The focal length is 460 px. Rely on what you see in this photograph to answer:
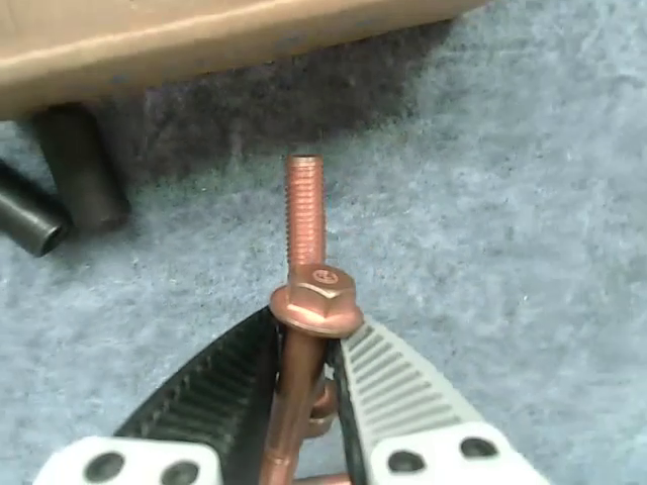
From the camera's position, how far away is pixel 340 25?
0.396 feet

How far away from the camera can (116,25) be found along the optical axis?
0.322 feet

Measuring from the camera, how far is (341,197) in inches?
6.30

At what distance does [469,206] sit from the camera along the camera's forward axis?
0.536 ft

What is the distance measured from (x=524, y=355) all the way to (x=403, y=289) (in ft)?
0.18

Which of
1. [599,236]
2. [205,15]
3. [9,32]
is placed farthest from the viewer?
[599,236]

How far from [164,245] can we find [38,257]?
0.125ft

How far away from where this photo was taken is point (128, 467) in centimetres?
7.1

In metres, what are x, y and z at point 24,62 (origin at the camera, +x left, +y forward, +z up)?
(0.063, 0.096, 0.038)

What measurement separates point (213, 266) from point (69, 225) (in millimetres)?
48

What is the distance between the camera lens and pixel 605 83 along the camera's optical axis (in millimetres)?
158

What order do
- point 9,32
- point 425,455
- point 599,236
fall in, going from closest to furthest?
1. point 425,455
2. point 9,32
3. point 599,236

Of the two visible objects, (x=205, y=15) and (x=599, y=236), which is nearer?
(x=205, y=15)

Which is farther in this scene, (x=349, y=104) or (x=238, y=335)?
(x=349, y=104)

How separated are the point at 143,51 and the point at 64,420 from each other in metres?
0.14

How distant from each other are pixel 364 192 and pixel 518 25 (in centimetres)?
7.5

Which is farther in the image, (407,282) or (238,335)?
(407,282)

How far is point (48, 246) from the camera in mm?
147

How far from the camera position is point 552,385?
0.588ft

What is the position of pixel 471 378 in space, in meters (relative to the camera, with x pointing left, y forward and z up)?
(-0.057, 0.177, -0.053)

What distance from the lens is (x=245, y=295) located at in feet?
0.54

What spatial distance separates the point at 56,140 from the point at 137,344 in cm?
7.4

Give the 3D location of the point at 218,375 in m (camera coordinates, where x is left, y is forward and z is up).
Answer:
(0.023, 0.099, -0.029)
